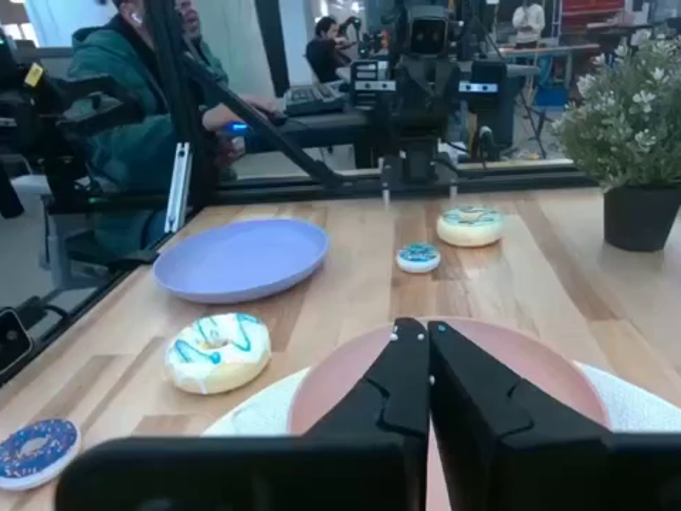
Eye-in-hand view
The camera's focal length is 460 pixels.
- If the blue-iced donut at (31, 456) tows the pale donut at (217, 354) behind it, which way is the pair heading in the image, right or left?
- left
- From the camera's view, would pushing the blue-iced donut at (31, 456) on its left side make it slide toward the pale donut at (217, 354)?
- yes
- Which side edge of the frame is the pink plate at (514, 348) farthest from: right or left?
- left
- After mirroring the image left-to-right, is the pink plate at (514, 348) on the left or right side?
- left
